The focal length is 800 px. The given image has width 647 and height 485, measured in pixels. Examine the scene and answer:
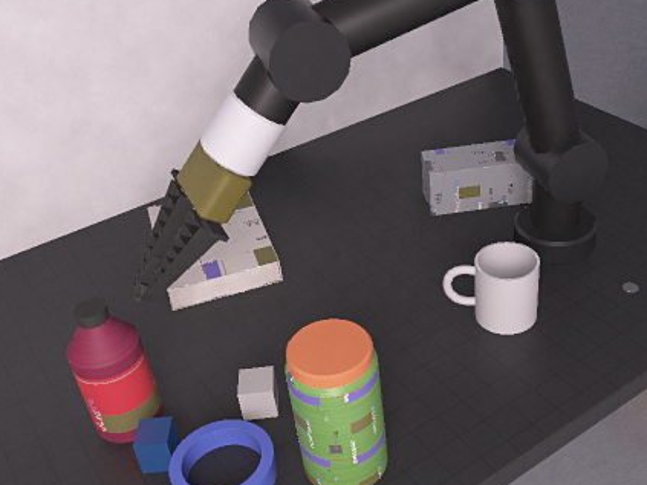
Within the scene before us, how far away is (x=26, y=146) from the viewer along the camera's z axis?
3.588ft

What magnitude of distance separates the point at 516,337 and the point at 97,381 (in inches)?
17.51

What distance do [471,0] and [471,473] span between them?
45.7cm

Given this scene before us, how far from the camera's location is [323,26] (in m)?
0.73

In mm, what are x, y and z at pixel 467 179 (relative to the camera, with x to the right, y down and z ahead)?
(195, -85, 1074)

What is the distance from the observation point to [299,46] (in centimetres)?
73.5

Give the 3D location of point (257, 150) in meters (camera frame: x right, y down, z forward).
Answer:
(-0.064, -0.090, 0.794)

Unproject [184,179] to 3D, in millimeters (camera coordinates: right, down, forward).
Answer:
(-142, -64, 838)

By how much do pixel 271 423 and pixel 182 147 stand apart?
53.1cm

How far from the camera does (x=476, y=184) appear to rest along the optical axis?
107.9 cm

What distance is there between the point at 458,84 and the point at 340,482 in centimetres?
90.2

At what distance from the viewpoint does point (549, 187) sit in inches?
35.97

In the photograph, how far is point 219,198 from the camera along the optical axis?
800mm

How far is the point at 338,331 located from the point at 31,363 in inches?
17.09

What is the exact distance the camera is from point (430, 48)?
1.38 m

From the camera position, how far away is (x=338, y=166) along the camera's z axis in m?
1.25

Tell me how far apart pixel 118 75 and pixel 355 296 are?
45.1 centimetres

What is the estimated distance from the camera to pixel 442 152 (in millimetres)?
1110
